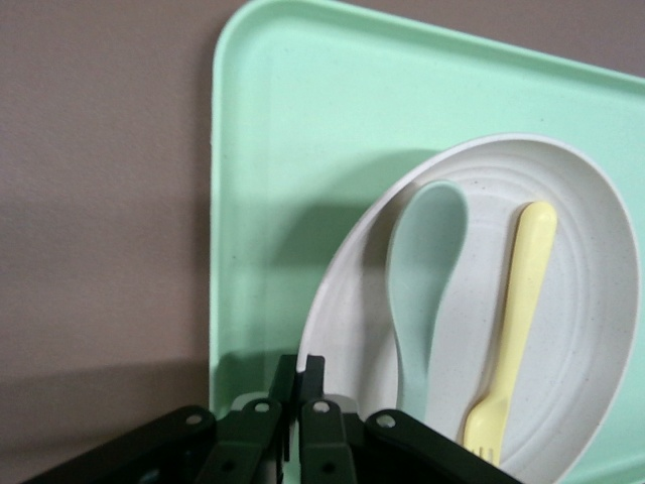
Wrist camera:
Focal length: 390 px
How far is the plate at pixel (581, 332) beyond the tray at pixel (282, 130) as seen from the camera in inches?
2.1 inches
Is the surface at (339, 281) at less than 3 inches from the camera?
no
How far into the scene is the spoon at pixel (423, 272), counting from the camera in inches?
6.6 inches
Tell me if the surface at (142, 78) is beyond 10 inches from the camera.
no
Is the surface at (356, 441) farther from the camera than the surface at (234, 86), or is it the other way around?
the surface at (234, 86)
